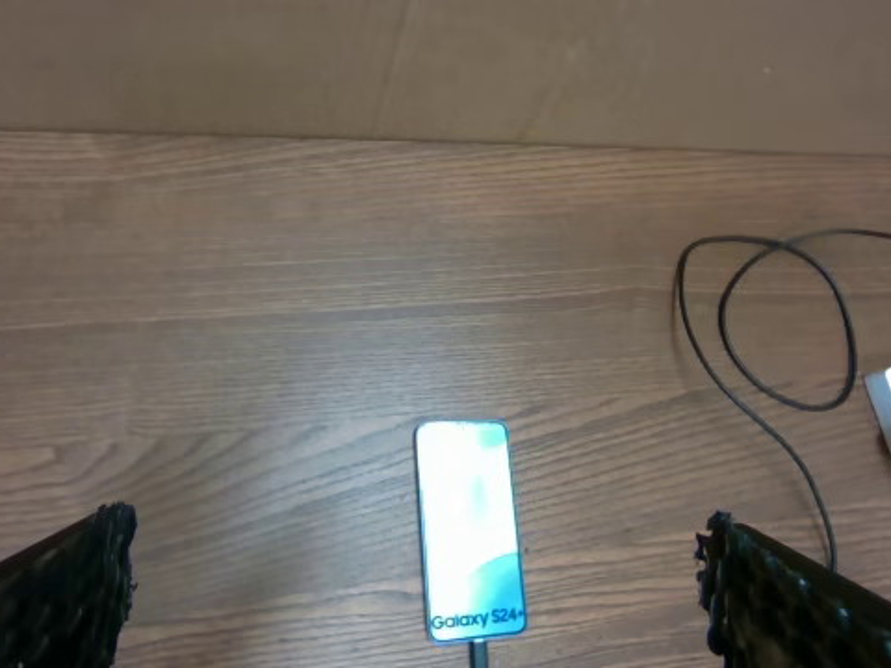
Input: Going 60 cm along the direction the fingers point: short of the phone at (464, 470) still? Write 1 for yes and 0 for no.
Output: 0
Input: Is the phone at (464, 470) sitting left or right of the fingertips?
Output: Right.
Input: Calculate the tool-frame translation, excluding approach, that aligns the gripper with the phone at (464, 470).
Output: Right: 3.3 cm; down: 22.9 cm.
